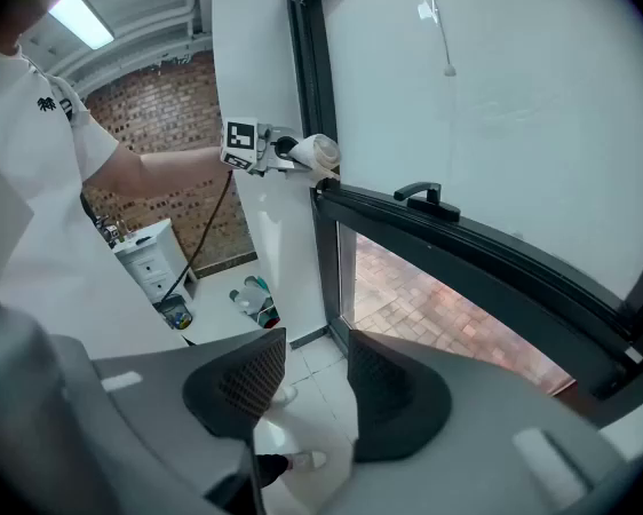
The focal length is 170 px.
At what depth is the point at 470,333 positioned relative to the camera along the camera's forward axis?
93.9cm

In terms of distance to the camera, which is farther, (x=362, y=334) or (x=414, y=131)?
(x=414, y=131)

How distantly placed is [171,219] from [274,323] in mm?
1341

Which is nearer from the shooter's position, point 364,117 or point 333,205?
point 364,117

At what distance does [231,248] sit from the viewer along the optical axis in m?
1.704

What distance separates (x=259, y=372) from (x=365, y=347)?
2.10 inches

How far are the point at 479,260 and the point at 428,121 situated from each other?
269mm

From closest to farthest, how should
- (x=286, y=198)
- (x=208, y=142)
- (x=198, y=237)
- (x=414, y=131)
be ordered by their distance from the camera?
(x=414, y=131), (x=286, y=198), (x=208, y=142), (x=198, y=237)

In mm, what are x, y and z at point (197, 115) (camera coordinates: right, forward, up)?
(-999, 944, 1129)

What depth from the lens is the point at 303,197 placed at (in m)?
0.619

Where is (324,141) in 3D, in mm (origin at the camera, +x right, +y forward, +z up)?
(6, 283, 216)

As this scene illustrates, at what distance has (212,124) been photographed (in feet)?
3.393

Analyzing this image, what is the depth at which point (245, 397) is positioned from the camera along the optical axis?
0.208 ft

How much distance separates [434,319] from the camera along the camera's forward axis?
1108 millimetres

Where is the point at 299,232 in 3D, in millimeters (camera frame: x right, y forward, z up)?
(-89, 681, 98)

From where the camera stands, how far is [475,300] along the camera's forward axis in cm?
22.5

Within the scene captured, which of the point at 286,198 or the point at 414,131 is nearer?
the point at 414,131

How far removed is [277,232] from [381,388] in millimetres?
628

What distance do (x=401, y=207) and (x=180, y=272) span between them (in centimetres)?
175.1

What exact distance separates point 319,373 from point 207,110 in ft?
6.673

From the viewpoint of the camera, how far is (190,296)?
1351 millimetres

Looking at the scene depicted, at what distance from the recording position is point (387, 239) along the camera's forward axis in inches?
14.83

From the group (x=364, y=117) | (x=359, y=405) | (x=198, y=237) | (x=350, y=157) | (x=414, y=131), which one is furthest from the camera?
(x=198, y=237)
